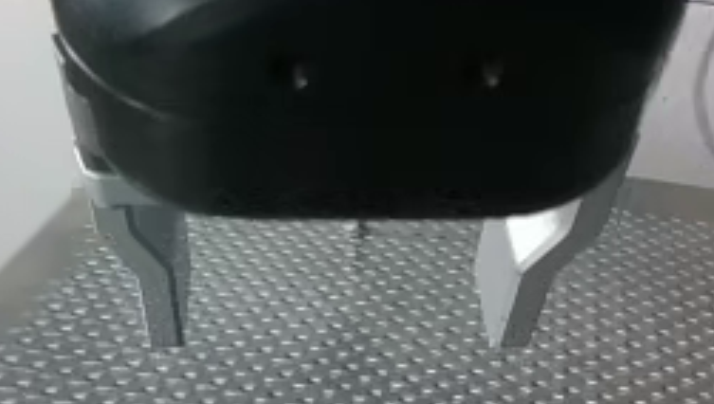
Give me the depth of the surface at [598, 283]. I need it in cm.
66.9
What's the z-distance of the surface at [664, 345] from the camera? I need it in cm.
61.0
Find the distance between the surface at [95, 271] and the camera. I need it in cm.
64.1
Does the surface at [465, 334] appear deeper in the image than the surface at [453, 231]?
No
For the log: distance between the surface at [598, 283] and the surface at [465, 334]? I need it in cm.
12.7
